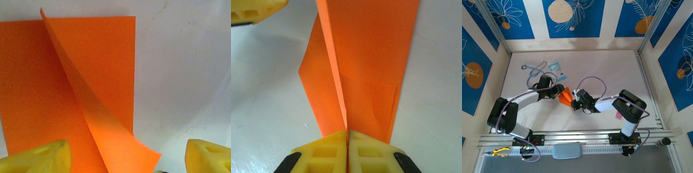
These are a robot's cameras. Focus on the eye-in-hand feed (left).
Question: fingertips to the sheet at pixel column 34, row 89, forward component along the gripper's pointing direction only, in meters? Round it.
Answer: About 0.04 meters, forward only.

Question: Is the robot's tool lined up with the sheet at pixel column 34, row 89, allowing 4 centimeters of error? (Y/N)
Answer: N

